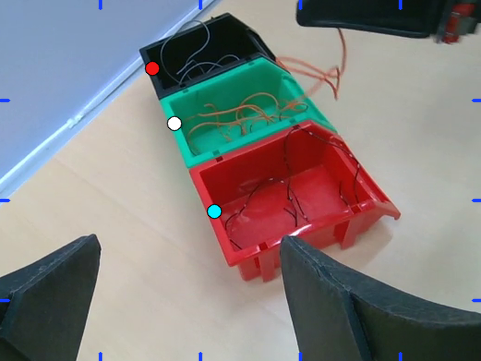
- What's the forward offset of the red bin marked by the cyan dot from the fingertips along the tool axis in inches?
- Roughly 5 in.
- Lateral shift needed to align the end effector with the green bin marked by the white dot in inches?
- Left by 1 in.
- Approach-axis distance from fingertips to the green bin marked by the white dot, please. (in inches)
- Roughly 10 in.
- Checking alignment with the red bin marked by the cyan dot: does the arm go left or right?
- Right.
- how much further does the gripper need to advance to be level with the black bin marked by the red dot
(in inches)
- Roughly 14 in.
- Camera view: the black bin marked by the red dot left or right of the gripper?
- Left.
